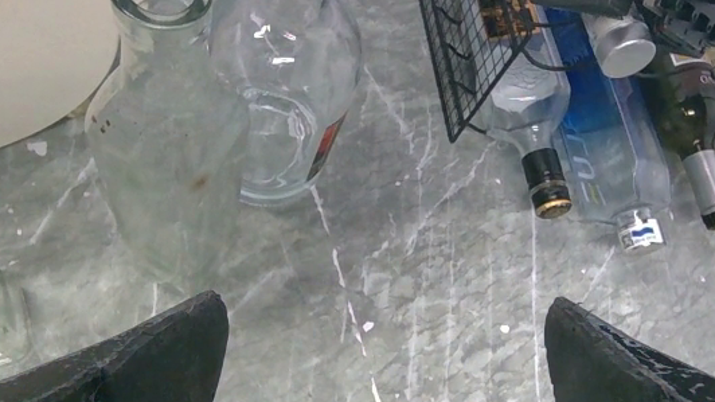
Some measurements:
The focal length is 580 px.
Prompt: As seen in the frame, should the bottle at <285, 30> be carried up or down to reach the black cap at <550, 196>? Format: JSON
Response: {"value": "down"}

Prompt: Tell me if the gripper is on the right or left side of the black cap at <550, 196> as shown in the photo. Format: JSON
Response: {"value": "left"}

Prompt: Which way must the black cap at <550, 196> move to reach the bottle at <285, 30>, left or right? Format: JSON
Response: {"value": "left"}

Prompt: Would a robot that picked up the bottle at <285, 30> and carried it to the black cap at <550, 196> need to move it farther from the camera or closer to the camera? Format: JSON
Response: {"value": "farther"}

